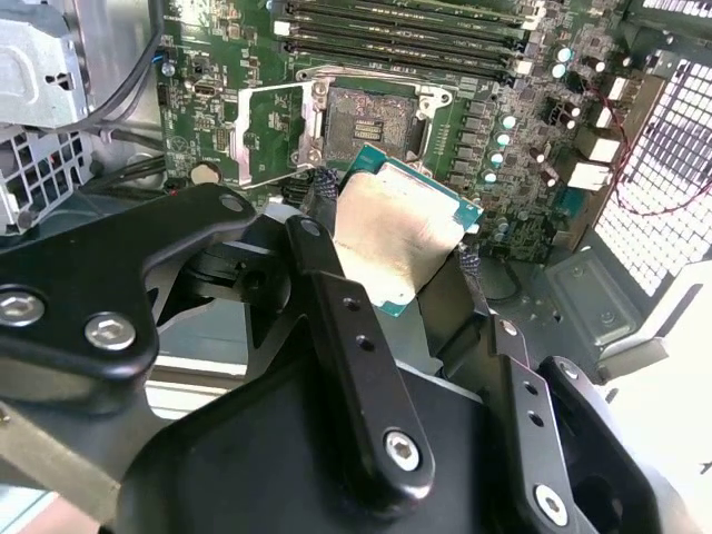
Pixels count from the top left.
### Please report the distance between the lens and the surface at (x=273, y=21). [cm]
26.4 centimeters

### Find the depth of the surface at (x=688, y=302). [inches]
8.6 inches

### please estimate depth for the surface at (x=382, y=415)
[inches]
2.6 inches

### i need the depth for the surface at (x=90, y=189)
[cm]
33.4 centimeters

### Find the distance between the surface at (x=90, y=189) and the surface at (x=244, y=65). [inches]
6.2 inches

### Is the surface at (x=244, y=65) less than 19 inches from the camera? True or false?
true

